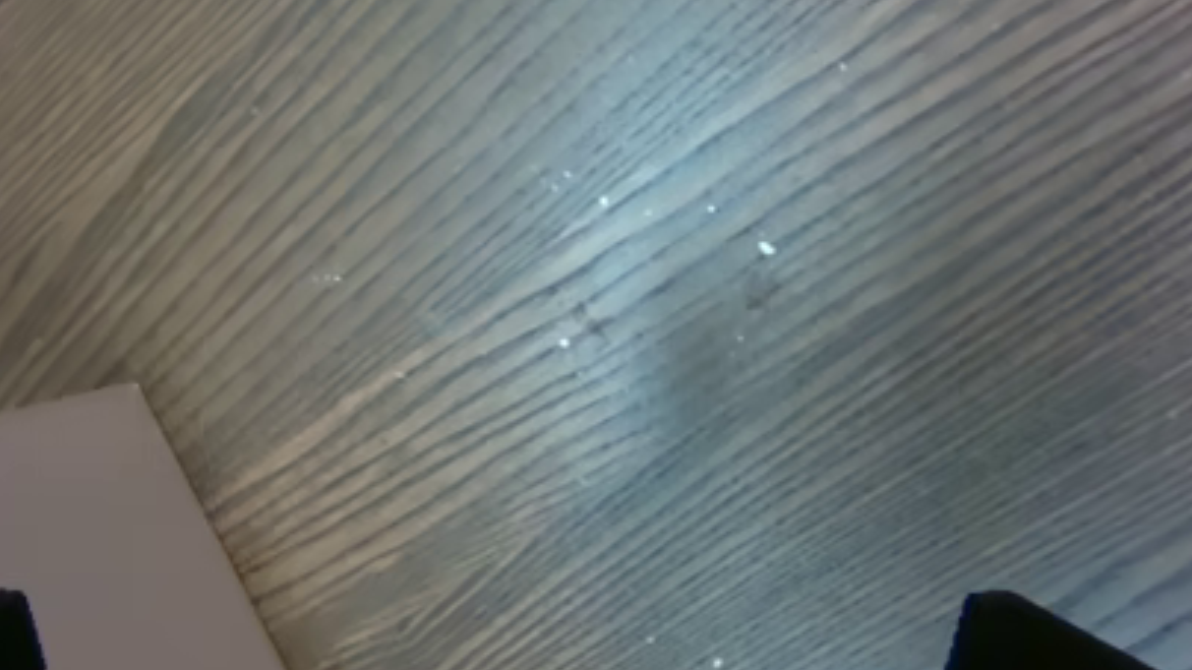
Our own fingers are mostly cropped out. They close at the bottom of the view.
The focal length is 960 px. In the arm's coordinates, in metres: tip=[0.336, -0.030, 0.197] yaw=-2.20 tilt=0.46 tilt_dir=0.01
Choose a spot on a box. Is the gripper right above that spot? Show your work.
Box: at (45, 488)
Going straight down, the gripper lands at: (675, 368)
Offset right in the image ~ -0.185 m
Offset up in the image ~ -0.038 m
Image right, in the arm's axes = (cos(yaw), sin(yaw)) = (cos(-2.20), sin(-2.20)) = (-0.589, -0.808)
Image up, in the arm's axes = (-sin(yaw), cos(yaw)) = (0.808, -0.589)
Move = offset right * image right + offset up * image up = -0.185 * (-0.589, -0.808) + (-0.038) * (0.808, -0.589) = (0.078, 0.172) m
New position = tip + move = (0.336, -0.030) + (0.078, 0.172) = (0.414, 0.142) m
Distance to move = sqrt(0.078**2 + 0.172**2) = 0.189 m
Lined up (within 0.02 m)? 0.189 >= 0.02, so no
